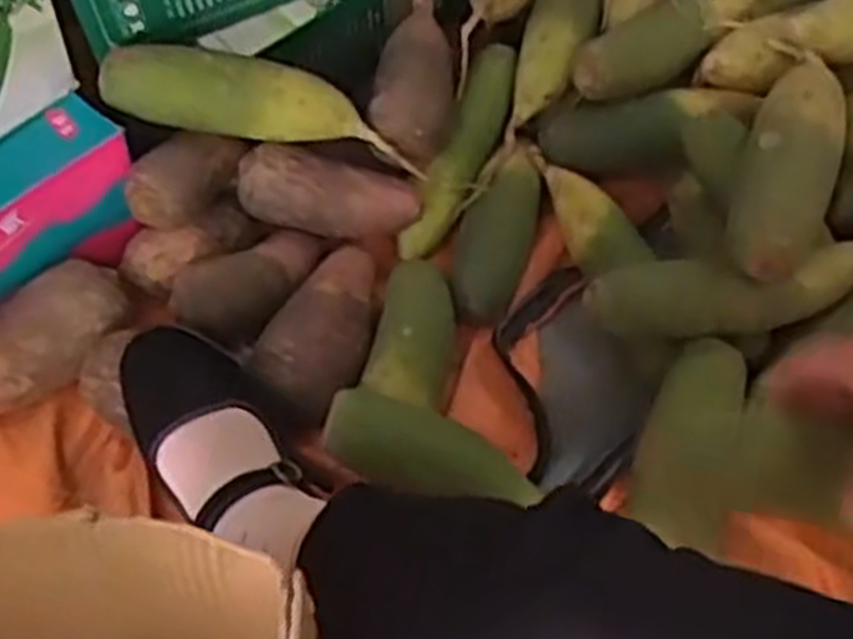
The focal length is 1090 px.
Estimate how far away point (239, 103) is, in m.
0.81
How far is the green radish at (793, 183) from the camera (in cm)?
76.1
